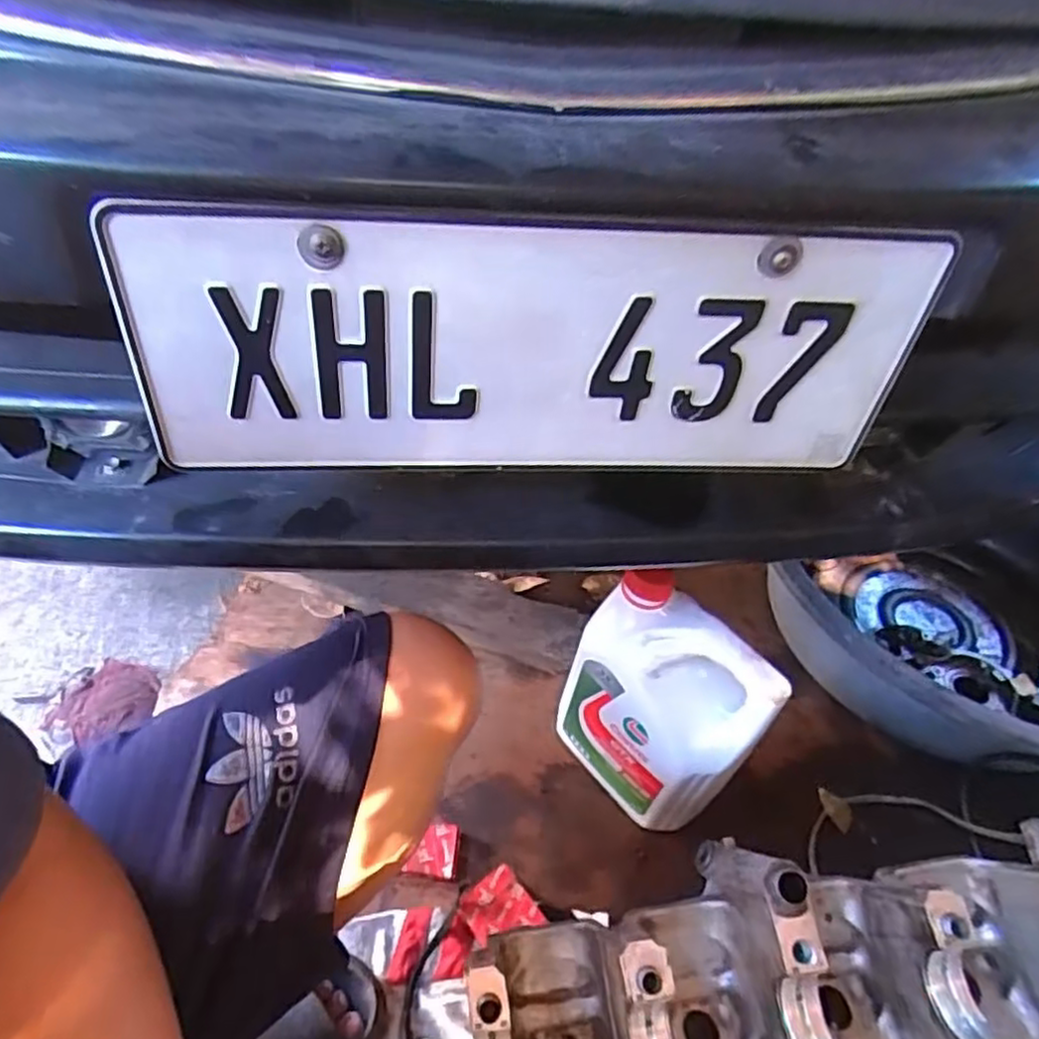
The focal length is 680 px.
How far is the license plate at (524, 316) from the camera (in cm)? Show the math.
Opposite edges: (112, 306), (916, 344)
Physical size ~ 39.9 cm
Size in pixels = sqrt((916 - 112)**2 + (344 - 306)**2) = 805 px
Distance = focal length * physical size / size in pixels = 680 * 39.9 / 805 = 33.7 cm
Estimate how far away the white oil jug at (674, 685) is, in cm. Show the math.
Opposite edges: (583, 628), (737, 769)
Physical size ~ 21.2 cm
Size in pixels = sqrt((737 - 583)**2 + (769 - 628)**2) = 209 px
Distance = focal length * physical size / size in pixels = 680 * 21.2 / 209 = 69.0 cm
